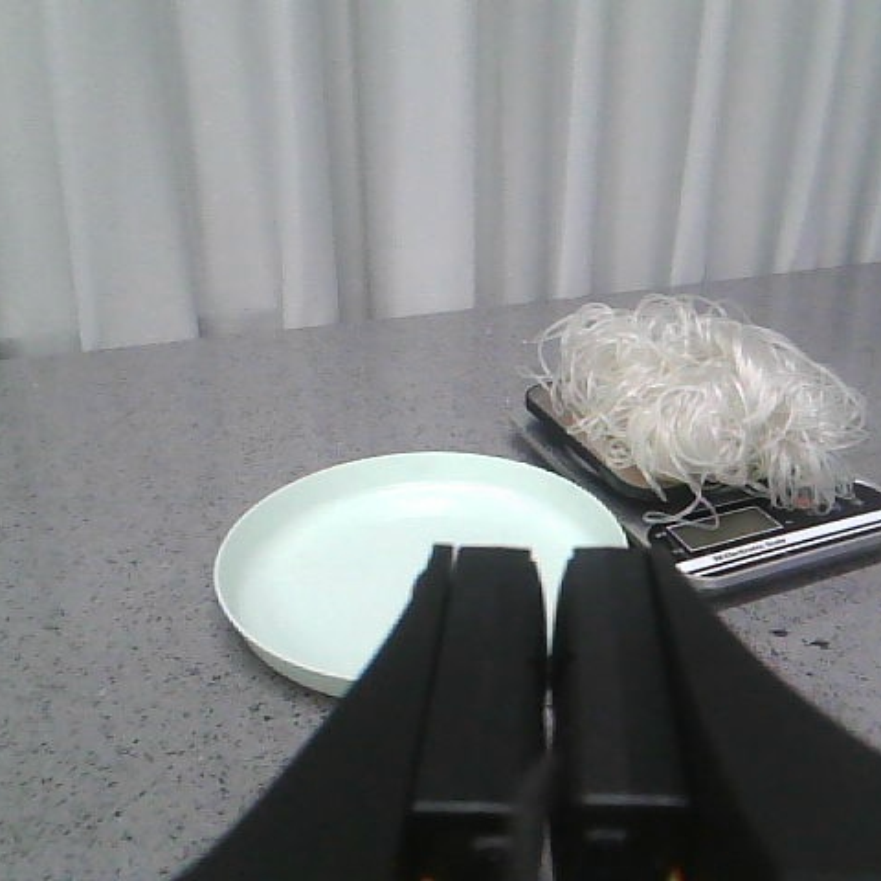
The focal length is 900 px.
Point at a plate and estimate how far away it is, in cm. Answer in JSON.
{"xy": [318, 568], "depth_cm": 42.4}
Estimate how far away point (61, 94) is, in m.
0.611
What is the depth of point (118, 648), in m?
0.374
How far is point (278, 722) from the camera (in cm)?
33.9
